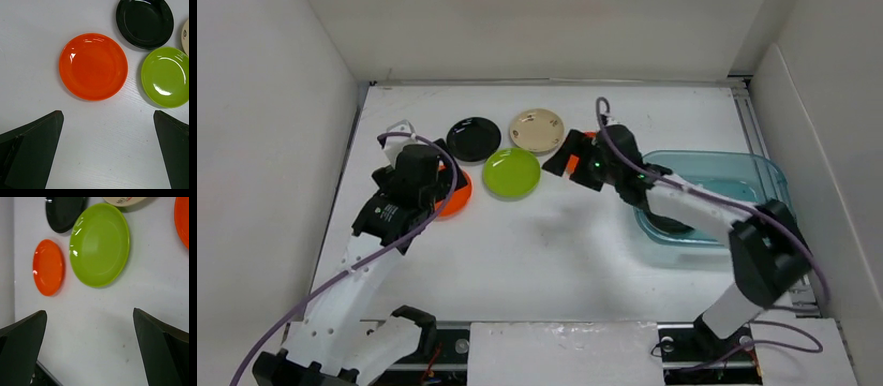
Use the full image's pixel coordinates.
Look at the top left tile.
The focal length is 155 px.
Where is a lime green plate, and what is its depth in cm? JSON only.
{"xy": [168, 77], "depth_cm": 38.7}
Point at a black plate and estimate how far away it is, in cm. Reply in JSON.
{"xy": [145, 21], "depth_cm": 38.0}
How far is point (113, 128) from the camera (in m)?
0.352
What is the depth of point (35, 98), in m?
0.321
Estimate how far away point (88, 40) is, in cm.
34.3
